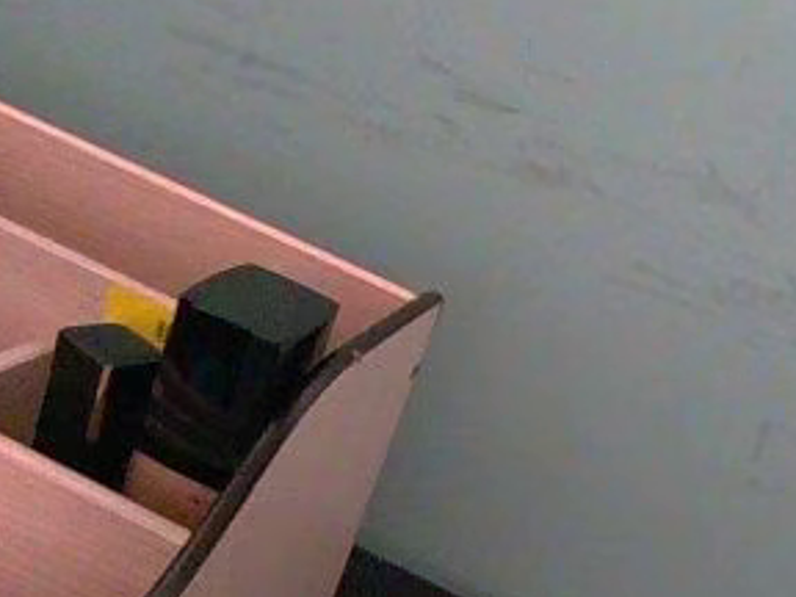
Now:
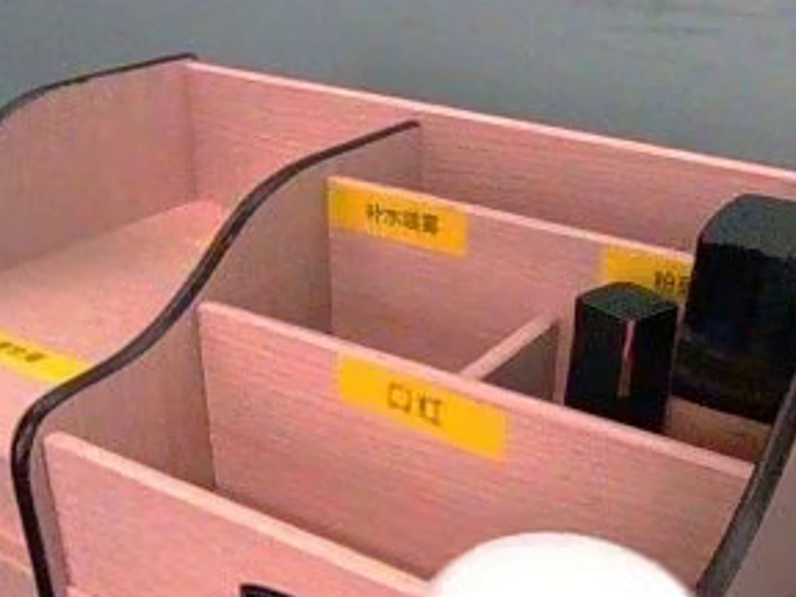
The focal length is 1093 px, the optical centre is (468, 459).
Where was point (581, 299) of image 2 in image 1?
[64, 334]
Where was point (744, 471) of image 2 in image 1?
[181, 542]
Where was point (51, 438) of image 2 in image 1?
out of view
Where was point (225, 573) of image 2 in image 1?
out of view
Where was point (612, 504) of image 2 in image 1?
[49, 552]
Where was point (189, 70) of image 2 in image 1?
out of view
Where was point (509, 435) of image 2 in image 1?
out of view
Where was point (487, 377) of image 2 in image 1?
out of view
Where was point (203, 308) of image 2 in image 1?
out of view
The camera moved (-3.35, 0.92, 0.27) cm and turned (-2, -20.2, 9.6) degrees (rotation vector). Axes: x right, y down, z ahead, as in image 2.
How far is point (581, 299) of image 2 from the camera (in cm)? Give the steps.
In image 1: (64, 334)
Lens distortion: small
With the camera's turn undone = (64, 334) rotated by (2, 20.2, -9.6) degrees = (447, 338)
Disparity in x = 447 - 581 = -134 px
Pixels from centre = 447 - 468 = -21 px
Depth = (focal length * move right - pixels from centre * move ahead) / disparity = (1093 * (-3.35) - (-21) * 0.27) / (-134) = (-3661.55 - (-5.67)) / (-134) = -3655.88 / (-134) = 27.3 cm
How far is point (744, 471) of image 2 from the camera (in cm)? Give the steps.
In image 1: (181, 542)
Lens distortion: small
With the camera's turn undone = (181, 542) rotated by (2, 20.2, -9.6) degrees = (586, 515)
Disparity in x = 586 - 744 = -158 px
Pixels from centre = 586 - 468 = 118 px
Depth = (focal length * move right - pixels from centre * move ahead) / disparity = (1093 * (-3.35) - 118 * 0.27) / (-158) = (-3661.55 - 31.86) / (-158) = -3693.41 / (-158) = 23.4 cm
